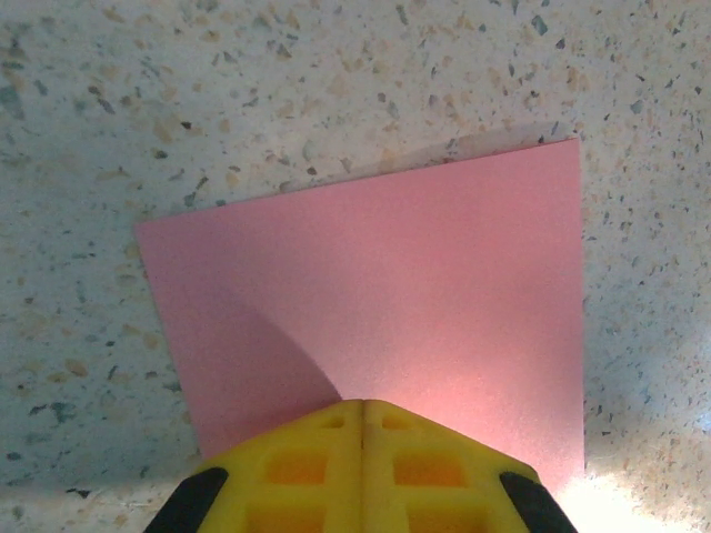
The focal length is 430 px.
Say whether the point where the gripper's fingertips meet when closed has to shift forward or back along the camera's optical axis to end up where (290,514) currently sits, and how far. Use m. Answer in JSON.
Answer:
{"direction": "back", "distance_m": 0.033}

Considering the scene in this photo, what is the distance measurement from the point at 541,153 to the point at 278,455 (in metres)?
0.087

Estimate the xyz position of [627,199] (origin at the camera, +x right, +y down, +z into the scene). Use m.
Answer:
(0.075, -0.019, 0.119)

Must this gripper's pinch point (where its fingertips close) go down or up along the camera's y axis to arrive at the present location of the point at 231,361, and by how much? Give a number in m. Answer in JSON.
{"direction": "up", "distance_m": 0.017}

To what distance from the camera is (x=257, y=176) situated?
76mm

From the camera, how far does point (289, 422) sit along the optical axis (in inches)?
3.16

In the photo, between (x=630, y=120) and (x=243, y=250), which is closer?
(x=243, y=250)

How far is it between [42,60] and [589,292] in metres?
0.129

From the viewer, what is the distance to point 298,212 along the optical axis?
80 mm

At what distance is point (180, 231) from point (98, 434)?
3.7 centimetres

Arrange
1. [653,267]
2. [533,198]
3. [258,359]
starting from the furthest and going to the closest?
[653,267] > [533,198] > [258,359]

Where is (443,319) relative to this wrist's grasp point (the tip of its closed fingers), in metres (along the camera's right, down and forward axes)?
(0.019, -0.022, 0.006)

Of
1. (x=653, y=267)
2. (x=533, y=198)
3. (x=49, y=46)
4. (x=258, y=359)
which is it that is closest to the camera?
(x=49, y=46)

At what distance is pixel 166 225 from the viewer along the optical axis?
0.071 metres

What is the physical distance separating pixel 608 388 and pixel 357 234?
0.099m

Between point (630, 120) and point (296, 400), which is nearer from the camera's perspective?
point (296, 400)

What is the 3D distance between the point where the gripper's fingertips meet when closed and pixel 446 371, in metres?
0.024

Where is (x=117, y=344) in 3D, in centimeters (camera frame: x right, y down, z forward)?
(-3.9, 1.3, 7.1)

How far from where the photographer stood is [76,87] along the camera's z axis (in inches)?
2.45

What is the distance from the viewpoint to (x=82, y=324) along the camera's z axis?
0.224 feet

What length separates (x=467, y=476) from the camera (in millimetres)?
63

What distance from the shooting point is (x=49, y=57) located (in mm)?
60

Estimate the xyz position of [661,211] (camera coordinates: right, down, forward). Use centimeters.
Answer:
(9.1, -1.6, 12.7)

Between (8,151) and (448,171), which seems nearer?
(8,151)

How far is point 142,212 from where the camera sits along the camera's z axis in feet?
0.226

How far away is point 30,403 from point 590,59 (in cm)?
13.5

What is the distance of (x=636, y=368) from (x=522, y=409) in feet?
0.157
